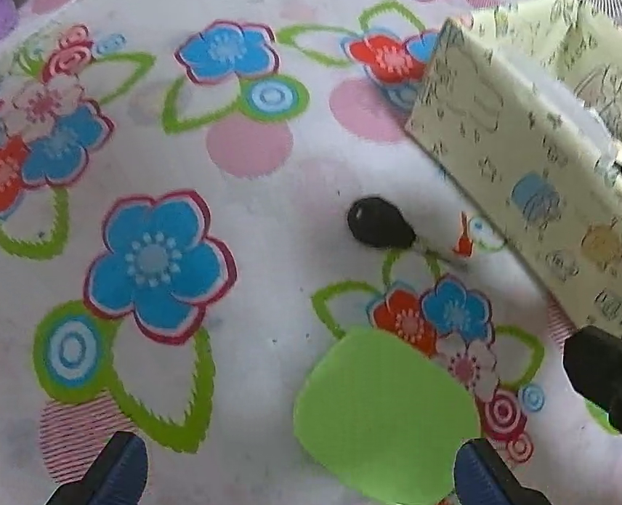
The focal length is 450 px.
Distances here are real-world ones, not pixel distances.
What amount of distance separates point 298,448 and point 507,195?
174 mm

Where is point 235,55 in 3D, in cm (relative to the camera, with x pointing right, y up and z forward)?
(-5.5, 15.2, 31.4)

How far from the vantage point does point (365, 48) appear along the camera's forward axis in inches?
12.84

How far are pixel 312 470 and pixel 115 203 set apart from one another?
0.189 meters

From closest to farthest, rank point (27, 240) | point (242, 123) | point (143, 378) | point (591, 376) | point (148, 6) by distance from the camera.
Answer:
point (591, 376) < point (143, 378) < point (27, 240) < point (242, 123) < point (148, 6)

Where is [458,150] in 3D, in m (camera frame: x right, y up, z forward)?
(0.086, 0.062, 0.249)

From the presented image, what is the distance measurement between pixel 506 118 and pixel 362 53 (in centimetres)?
16.0

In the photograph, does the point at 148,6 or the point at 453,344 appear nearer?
the point at 453,344

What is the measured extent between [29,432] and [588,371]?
9.76 inches

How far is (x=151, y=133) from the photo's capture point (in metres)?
0.277

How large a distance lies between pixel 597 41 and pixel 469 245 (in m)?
0.189

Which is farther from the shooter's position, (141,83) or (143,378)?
(141,83)

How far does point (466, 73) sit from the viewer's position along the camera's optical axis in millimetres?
209

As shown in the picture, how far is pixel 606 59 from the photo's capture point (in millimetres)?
247

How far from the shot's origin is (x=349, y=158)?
0.899ft

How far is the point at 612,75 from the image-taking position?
250 mm

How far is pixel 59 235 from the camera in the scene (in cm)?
24.1

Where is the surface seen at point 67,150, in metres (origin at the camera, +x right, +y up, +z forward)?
(-0.165, 0.076, 0.269)

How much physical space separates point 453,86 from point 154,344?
0.209m

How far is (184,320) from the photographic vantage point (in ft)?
0.729

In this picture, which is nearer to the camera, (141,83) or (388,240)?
(388,240)

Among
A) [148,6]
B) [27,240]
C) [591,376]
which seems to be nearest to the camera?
[591,376]

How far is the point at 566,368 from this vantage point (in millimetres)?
101
